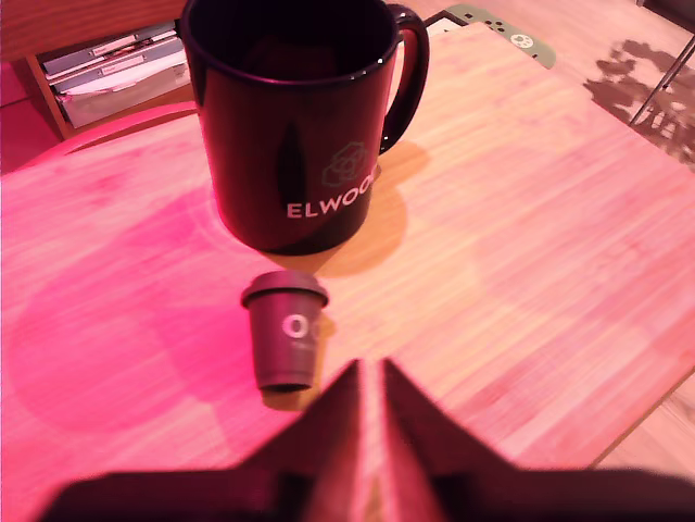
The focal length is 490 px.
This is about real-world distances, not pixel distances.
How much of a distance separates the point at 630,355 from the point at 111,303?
0.768ft

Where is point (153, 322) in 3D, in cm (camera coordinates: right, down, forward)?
(-8.6, 2.5, 21.3)

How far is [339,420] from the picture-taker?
0.307ft

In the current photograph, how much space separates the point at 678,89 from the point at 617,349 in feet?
6.24

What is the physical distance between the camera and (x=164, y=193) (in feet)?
0.84

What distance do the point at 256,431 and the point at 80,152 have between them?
18.3cm

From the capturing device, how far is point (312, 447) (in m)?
0.08

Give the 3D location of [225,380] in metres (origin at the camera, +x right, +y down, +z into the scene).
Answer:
(-0.051, 0.047, 0.201)

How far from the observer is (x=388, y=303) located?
0.753 ft

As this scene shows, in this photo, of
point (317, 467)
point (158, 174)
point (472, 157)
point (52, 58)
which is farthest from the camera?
point (52, 58)

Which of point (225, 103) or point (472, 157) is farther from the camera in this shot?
point (472, 157)

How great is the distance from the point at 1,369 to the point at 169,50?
1.24 m

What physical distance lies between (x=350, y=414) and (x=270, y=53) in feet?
0.61

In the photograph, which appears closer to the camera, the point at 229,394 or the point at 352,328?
the point at 229,394

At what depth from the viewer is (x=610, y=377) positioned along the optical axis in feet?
0.71

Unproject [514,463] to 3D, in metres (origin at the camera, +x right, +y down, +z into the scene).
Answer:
(0.063, 0.077, 0.191)

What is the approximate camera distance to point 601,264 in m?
0.25

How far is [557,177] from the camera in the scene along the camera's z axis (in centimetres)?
28.9

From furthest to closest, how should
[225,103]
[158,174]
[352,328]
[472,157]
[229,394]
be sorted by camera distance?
[472,157], [158,174], [352,328], [229,394], [225,103]

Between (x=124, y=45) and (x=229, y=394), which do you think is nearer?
(x=229, y=394)

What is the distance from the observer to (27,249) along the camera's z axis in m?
0.23

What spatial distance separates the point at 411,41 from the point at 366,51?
0.03m

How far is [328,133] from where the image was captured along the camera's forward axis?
7.18 inches
